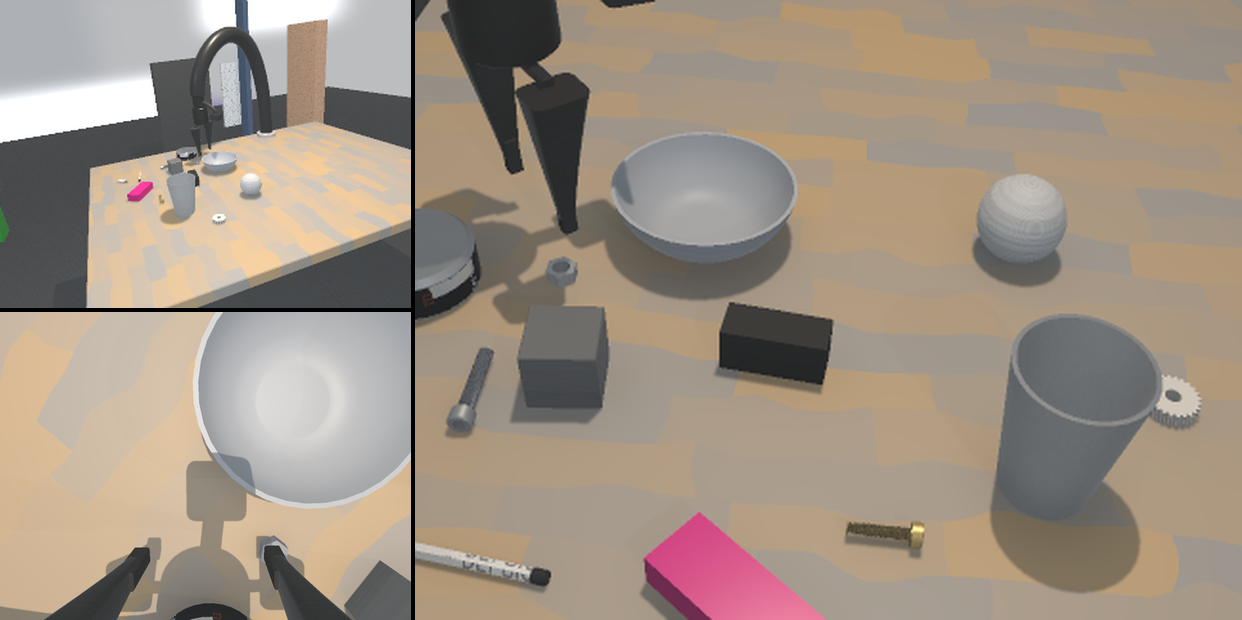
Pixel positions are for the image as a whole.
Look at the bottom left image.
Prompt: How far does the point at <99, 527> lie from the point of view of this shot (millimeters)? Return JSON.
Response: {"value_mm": 186}

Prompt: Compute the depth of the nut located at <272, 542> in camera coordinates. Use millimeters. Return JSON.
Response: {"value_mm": 169}

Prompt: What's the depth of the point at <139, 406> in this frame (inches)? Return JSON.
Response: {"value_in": 6.9}

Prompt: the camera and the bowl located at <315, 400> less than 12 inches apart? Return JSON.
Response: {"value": true}

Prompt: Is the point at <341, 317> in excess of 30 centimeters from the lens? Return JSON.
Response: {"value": false}

